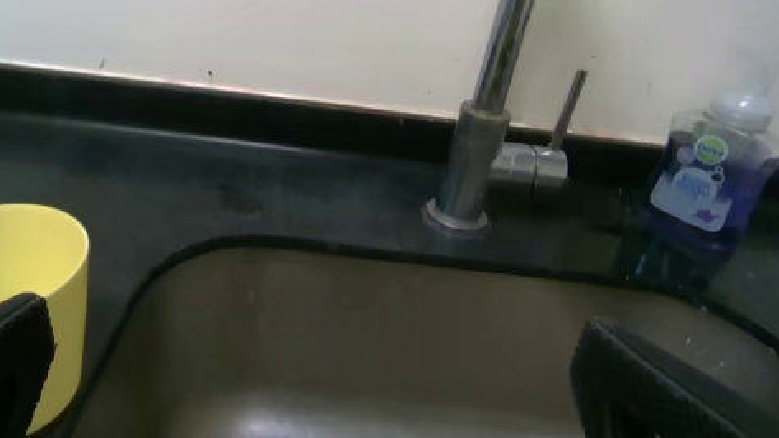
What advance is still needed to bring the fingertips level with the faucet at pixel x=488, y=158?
About 11.0 inches.
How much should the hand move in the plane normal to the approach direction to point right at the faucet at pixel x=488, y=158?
4.9 inches right, 4.9 inches down.
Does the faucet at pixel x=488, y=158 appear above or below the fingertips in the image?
Above.
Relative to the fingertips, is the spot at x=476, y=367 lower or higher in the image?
Lower.
